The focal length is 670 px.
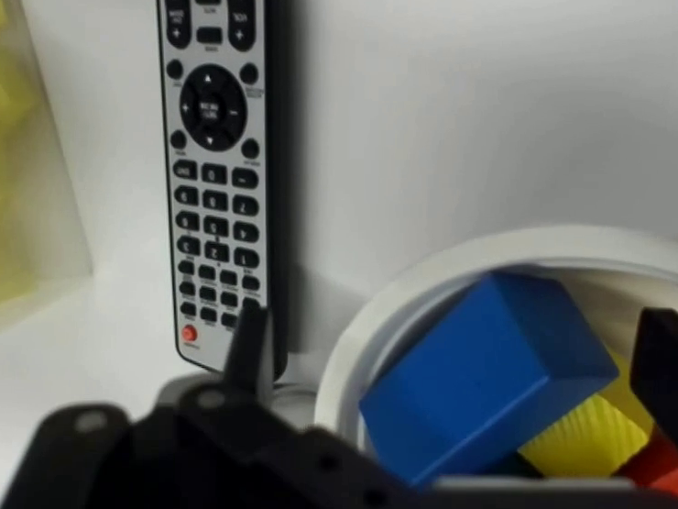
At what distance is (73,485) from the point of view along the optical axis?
0.092m

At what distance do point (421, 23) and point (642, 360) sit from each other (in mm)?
117

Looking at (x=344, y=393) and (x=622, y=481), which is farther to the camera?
(x=344, y=393)

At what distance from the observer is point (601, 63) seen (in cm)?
18.5

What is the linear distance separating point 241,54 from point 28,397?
0.252m

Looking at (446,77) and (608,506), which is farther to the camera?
(446,77)

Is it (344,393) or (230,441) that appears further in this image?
(344,393)

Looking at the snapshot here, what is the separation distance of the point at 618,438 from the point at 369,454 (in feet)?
0.210

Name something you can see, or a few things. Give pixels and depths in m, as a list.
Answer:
- blue block [456, 382]: 0.160 m
- remote [211, 200]: 0.236 m
- round white bowl [530, 245]: 0.152 m

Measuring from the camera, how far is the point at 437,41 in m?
0.206

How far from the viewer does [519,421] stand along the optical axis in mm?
157

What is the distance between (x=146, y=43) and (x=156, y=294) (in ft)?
0.349

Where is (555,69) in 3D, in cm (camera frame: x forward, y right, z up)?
(19.2, 6.1, 5.2)

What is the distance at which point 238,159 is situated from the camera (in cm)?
22.7

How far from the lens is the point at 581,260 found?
14.7cm

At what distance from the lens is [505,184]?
207mm

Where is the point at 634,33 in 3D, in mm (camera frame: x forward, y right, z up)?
(180, 78, 58)

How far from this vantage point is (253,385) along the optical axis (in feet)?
0.408
